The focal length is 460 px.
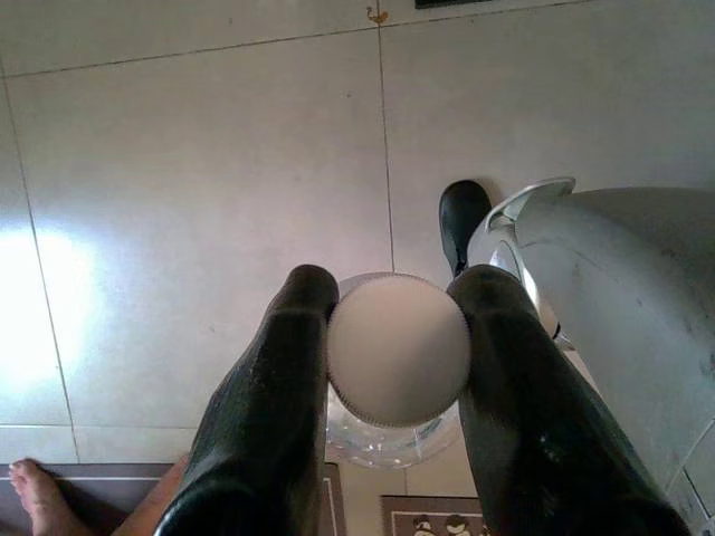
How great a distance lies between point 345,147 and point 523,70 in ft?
0.822

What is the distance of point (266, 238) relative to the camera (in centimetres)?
67.3

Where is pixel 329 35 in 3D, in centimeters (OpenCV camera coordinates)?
(-4.3, -31.1, 60.9)

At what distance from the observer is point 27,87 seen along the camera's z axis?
2.236ft

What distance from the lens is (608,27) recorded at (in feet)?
1.855

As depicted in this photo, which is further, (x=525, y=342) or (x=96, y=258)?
(x=96, y=258)

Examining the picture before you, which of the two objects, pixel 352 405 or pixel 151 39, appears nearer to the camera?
pixel 352 405

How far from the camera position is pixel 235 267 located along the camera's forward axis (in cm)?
68.8

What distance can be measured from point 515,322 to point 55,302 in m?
0.864

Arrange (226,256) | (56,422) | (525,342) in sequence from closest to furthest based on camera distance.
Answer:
(525,342) → (226,256) → (56,422)

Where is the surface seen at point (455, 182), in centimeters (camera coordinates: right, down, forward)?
(12.7, -11.4, 61.9)

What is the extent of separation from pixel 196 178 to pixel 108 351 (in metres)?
0.334

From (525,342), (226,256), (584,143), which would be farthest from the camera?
(226,256)

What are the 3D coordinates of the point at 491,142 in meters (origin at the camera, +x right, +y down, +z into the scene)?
(0.173, -0.166, 0.606)

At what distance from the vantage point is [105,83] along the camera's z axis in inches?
25.95

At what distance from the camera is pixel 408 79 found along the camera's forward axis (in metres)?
0.605

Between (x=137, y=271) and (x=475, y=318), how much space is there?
73.5cm

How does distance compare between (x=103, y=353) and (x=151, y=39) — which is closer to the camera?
(x=151, y=39)

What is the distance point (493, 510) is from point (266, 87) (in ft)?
2.122

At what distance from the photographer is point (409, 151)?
0.624 metres

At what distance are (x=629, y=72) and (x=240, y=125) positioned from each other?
1.690 ft

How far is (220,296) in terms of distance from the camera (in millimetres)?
701

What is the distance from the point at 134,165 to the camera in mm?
678
